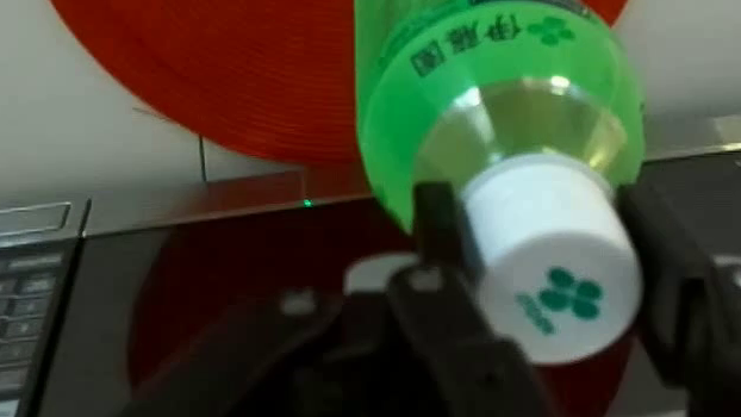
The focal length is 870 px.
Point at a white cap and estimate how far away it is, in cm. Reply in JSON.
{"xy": [562, 287], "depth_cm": 15.2}
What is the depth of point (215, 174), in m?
0.56
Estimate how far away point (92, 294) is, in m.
0.43
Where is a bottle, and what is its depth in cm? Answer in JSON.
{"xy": [499, 103], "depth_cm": 18.0}
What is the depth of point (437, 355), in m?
0.10
